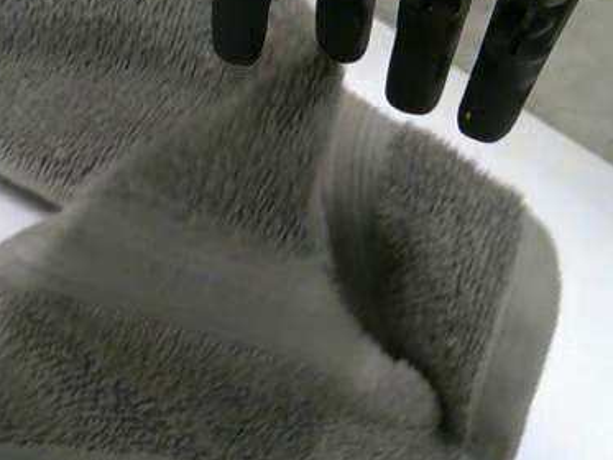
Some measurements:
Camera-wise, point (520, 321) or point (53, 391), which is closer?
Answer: Point (53, 391) is closer to the camera.
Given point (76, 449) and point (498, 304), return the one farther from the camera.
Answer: Looks like point (498, 304).
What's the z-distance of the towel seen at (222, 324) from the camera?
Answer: It's roughly 20.3 cm from the lens.
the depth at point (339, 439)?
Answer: It's about 20.8 cm away.
